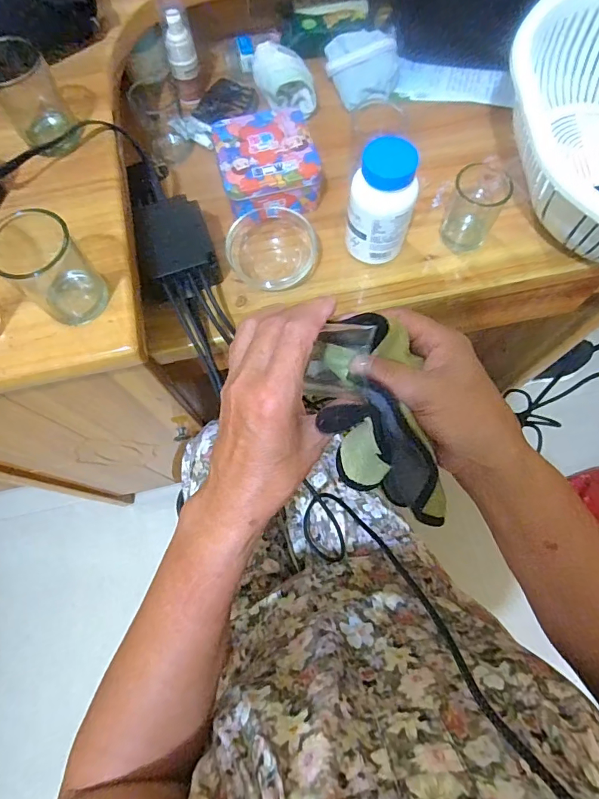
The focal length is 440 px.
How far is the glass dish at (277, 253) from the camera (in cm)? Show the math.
Edges: (225, 248), (319, 248)
Physical size ~ 9.7 cm
Size in pixels = 319 - 225 = 94 px
Depth = focal length * physical size / size in pixels = 440 * 9.7 / 94 = 45.4 cm
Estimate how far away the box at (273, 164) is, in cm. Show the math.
Edges: (216, 162), (321, 163)
Physical size ~ 11.3 cm
Size in pixels = sqrt((321 - 216)**2 + (163 - 162)**2) = 105 px
Depth = focal length * physical size / size in pixels = 440 * 11.3 / 105 = 47.4 cm
